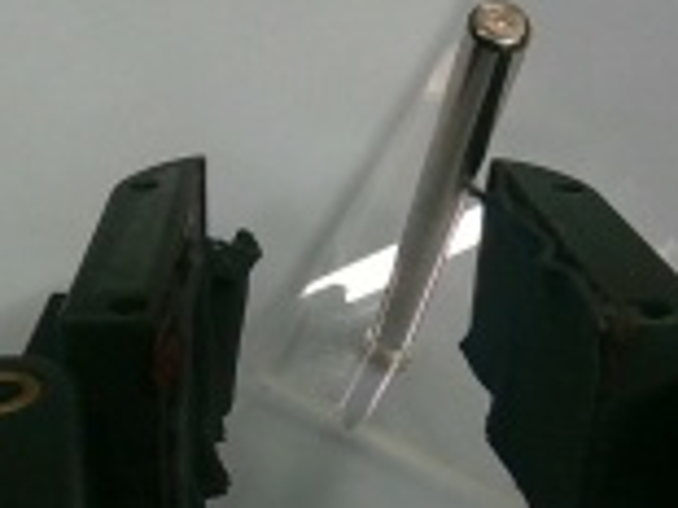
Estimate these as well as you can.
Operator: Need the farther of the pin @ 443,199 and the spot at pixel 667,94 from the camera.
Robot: the spot at pixel 667,94
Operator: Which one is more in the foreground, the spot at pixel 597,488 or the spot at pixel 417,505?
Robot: the spot at pixel 597,488
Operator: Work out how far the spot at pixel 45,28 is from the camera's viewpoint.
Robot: around 6.7 inches
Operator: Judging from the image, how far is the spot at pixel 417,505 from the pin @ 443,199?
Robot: around 2.3 inches
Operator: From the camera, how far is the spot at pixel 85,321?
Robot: around 2.9 inches
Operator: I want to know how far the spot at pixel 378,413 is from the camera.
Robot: around 5.5 inches
